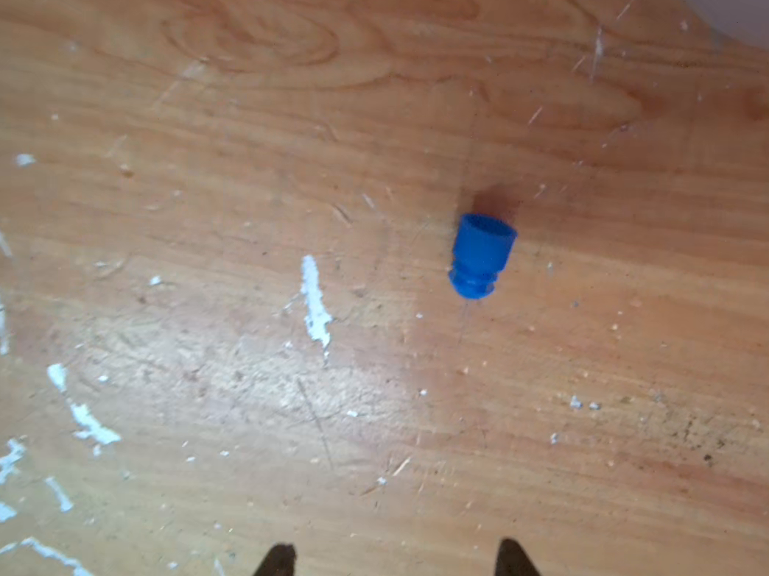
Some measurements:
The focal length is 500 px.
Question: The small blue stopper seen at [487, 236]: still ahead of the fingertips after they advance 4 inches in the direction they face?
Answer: no

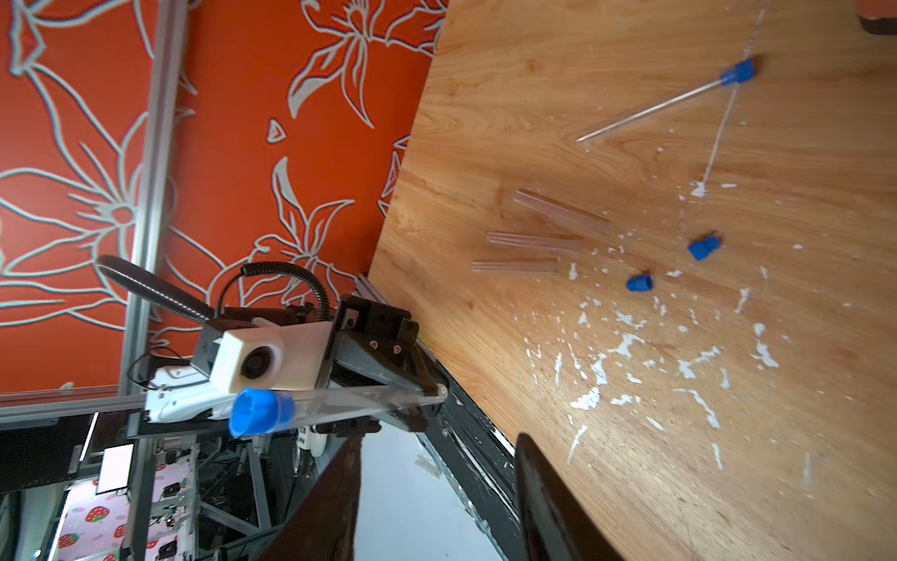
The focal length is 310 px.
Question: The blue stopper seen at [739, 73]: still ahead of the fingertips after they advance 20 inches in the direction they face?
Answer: no

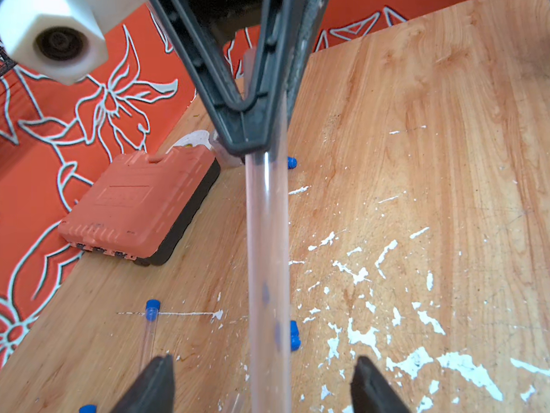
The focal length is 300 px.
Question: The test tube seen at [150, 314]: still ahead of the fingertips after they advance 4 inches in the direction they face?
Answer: yes

